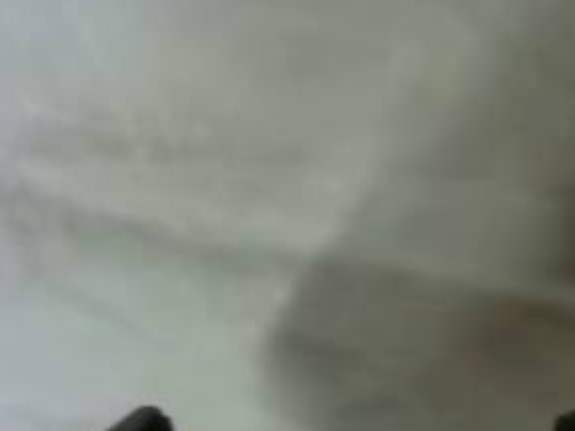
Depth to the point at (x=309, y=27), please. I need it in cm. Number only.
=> 12.9
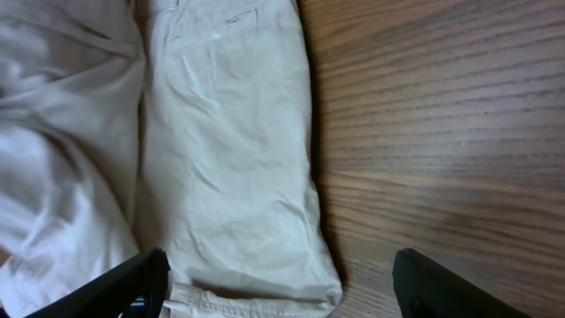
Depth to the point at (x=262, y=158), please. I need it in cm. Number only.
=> 28.0
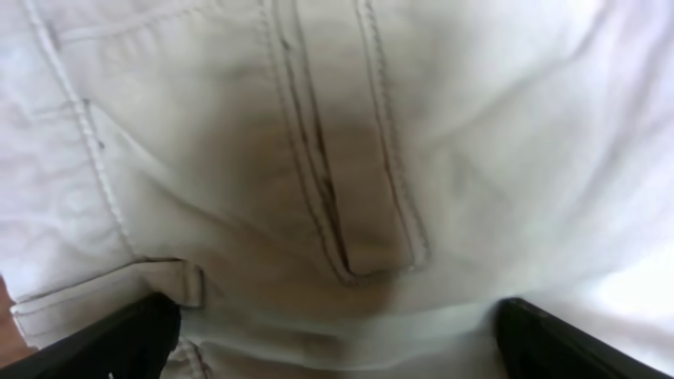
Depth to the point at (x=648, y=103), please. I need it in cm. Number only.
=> 9.0
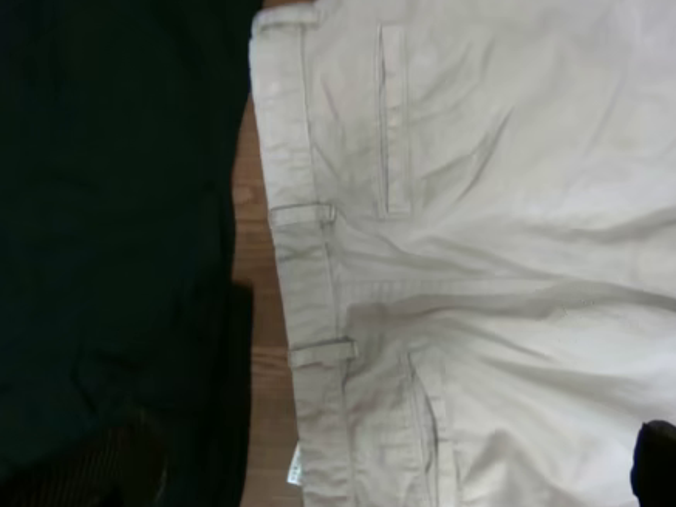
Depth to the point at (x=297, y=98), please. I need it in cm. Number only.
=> 39.3
